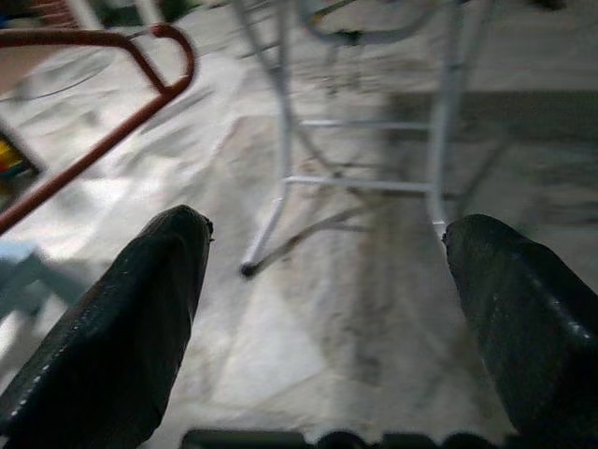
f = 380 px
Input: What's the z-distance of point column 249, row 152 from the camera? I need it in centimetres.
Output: I'd estimate 117.6 cm.
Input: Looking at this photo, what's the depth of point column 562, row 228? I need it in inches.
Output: Depth: 33.4 in.
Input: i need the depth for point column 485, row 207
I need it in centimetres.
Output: I'd estimate 90.9 cm.
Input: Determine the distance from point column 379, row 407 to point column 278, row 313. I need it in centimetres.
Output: Approximately 27.2 cm.
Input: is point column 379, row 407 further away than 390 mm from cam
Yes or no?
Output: Yes
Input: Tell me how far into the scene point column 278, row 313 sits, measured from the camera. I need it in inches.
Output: The camera is 32.5 in from point column 278, row 313.
